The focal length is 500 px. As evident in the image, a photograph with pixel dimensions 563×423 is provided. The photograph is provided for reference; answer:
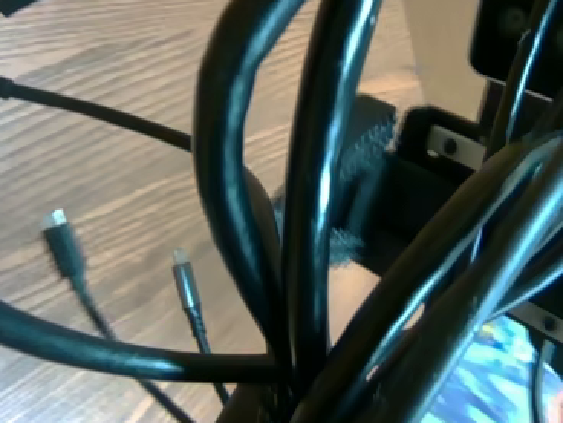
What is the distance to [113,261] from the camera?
415mm

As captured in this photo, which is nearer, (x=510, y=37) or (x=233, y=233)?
(x=233, y=233)

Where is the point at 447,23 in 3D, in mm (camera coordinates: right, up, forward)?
(280, 315, 814)

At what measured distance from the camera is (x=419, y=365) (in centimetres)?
7.1

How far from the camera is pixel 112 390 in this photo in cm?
40.9

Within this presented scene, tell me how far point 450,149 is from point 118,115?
0.314 metres

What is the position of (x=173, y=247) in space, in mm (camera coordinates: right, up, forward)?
(-97, -33, 461)

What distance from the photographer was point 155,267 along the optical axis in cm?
44.4

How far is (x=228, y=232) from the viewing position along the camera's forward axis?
7.9 cm

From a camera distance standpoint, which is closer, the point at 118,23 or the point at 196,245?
the point at 118,23

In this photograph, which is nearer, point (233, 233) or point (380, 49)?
point (233, 233)

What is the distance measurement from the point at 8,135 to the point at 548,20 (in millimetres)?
343

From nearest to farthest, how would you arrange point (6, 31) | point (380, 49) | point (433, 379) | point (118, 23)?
point (433, 379)
point (6, 31)
point (118, 23)
point (380, 49)

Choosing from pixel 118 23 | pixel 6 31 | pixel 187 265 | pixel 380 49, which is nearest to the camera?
pixel 6 31

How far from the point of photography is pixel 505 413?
1073mm

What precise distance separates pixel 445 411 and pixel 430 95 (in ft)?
2.478

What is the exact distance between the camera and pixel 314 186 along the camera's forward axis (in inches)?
3.04

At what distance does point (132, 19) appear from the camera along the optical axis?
0.436m

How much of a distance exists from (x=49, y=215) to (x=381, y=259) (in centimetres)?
27.8

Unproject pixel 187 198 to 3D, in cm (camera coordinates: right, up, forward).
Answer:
(-8.7, 1.2, 47.3)

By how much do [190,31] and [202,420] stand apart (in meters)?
0.372

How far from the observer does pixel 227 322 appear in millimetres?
506

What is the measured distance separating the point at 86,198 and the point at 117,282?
0.073 meters
